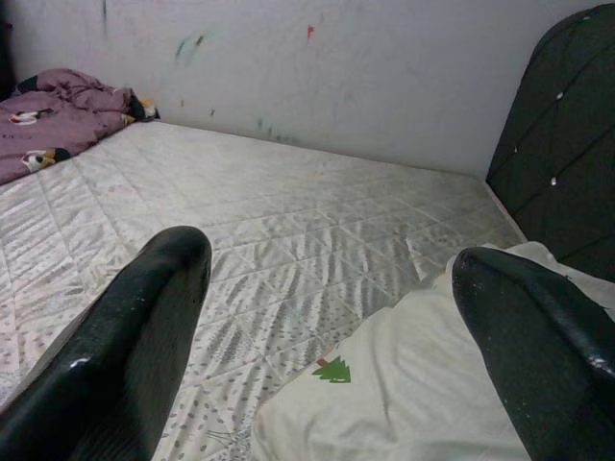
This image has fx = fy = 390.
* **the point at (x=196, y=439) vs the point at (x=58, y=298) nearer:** point at (x=196, y=439)
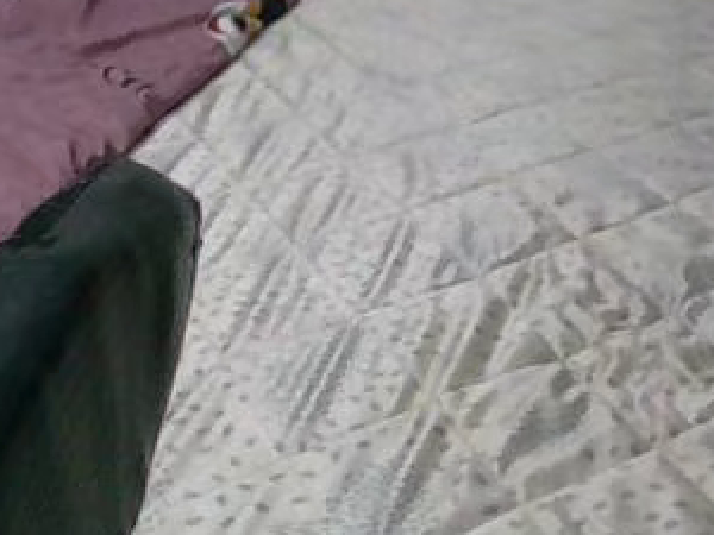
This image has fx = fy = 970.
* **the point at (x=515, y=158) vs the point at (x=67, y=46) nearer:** point at (x=515, y=158)
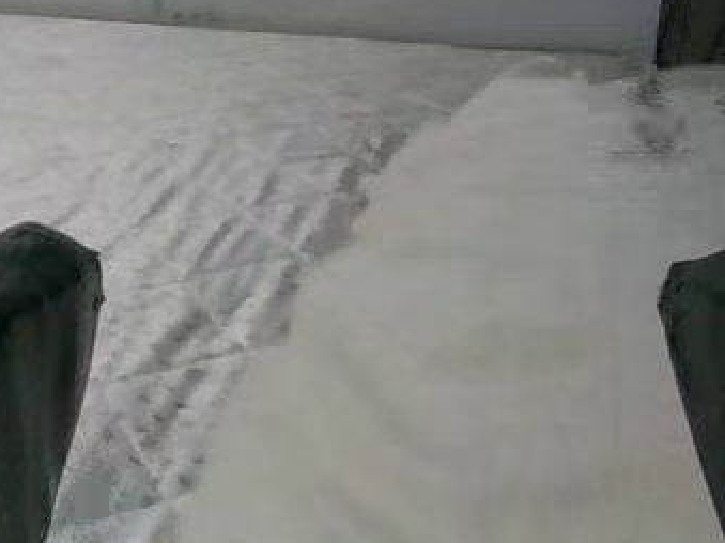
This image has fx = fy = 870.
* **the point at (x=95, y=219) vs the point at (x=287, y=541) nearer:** point at (x=287, y=541)
